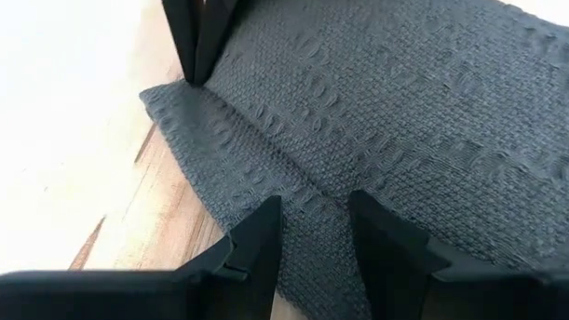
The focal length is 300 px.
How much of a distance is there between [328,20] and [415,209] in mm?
83

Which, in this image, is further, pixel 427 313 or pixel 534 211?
pixel 534 211

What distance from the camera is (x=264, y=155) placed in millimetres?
118

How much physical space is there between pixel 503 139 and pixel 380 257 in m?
0.06

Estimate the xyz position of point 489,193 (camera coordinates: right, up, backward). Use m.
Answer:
(0.065, -0.011, -0.094)

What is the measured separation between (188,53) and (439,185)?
0.11 metres

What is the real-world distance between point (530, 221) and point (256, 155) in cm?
9.3

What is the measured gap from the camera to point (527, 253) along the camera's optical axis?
8.6 centimetres

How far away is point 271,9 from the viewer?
0.433ft

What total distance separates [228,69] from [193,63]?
0.02 meters

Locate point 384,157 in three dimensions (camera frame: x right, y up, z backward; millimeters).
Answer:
(35, 1, -104)

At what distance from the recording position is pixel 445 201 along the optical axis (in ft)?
0.32

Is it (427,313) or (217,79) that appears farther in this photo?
(217,79)

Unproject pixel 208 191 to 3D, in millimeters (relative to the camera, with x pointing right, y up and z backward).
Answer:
(-29, -12, -115)

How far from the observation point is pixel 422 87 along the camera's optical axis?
0.11m

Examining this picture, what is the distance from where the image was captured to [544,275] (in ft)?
0.12

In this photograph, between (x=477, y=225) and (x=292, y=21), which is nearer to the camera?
(x=477, y=225)

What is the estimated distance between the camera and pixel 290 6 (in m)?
0.13

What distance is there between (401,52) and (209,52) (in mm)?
79

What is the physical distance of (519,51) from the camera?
0.11 metres

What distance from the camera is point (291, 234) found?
10.4cm

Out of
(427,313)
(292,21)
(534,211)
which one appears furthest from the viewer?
(292,21)

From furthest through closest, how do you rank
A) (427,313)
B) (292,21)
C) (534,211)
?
(292,21) > (534,211) > (427,313)
